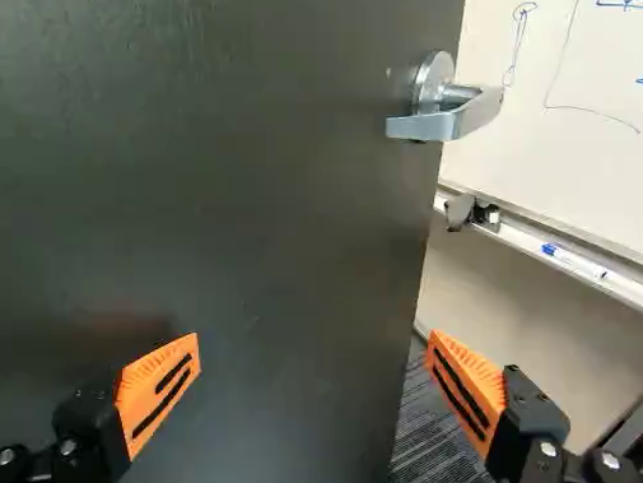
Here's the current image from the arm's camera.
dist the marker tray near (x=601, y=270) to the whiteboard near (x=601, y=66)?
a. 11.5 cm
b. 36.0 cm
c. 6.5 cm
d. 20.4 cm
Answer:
b.
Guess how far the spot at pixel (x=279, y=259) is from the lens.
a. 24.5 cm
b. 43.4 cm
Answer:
a.
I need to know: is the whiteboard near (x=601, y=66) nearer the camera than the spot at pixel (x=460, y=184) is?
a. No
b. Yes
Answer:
b.
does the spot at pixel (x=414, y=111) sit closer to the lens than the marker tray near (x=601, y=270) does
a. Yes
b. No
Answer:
a.
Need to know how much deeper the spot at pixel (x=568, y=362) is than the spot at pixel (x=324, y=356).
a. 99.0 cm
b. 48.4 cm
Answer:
b.
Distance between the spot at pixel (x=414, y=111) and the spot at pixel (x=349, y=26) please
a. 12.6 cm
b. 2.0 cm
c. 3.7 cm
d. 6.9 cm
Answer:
a.
